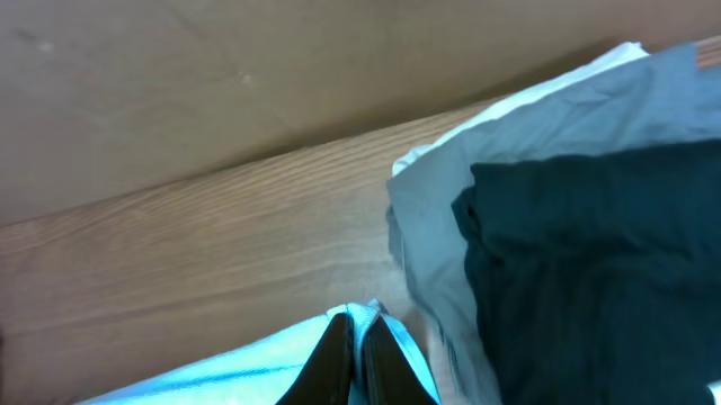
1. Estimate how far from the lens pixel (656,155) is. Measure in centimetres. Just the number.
26.0
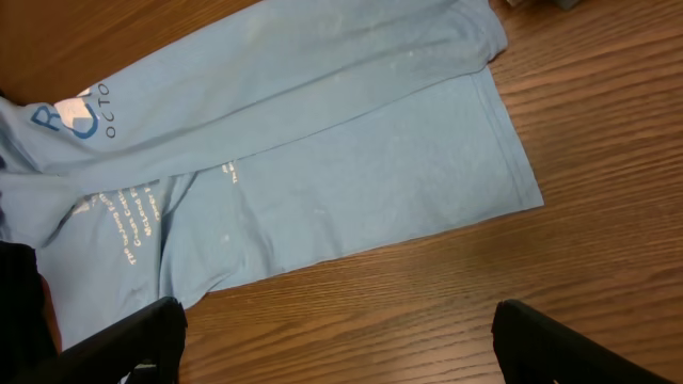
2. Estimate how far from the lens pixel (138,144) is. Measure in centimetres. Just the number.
40.2
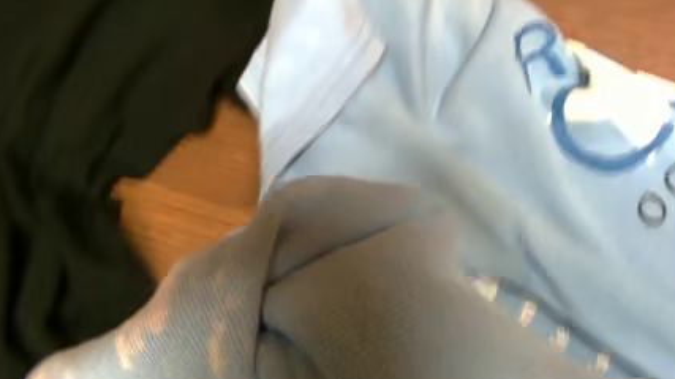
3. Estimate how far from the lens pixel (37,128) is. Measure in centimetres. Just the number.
28.4
